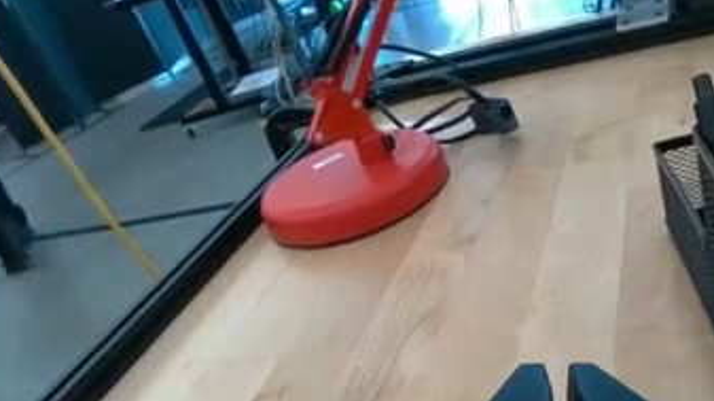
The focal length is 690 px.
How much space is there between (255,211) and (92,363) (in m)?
0.187

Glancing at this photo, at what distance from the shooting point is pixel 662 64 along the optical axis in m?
0.571

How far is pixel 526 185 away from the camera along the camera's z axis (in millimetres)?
465

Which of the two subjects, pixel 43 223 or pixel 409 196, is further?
pixel 43 223

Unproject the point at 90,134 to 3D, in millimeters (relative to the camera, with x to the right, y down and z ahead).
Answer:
(-1876, -451, 5446)

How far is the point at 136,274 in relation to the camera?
9.364ft

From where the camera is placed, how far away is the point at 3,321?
2.913 meters

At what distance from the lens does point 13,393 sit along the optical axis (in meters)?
2.323

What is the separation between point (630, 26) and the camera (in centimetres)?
63.1

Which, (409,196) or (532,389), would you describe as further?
(409,196)

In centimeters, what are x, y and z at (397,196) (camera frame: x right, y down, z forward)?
(3.0, -0.2, 48.7)

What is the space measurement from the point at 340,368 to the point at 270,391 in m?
0.039

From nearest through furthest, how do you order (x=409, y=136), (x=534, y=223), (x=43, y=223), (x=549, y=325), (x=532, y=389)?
(x=532, y=389)
(x=549, y=325)
(x=534, y=223)
(x=409, y=136)
(x=43, y=223)

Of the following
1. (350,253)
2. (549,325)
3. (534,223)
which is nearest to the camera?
(549,325)

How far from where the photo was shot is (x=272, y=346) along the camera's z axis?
1.333 feet

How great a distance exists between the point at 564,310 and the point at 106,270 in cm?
291.8

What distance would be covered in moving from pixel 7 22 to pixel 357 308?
4.920 metres

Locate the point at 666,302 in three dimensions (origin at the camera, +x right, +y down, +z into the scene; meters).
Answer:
(0.146, 0.047, 0.303)

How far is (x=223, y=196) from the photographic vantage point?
10.892 feet

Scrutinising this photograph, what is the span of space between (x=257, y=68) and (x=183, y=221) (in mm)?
1680

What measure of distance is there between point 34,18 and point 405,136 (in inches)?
188.45

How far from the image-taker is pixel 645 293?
1.028 feet

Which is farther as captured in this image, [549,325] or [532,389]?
[549,325]
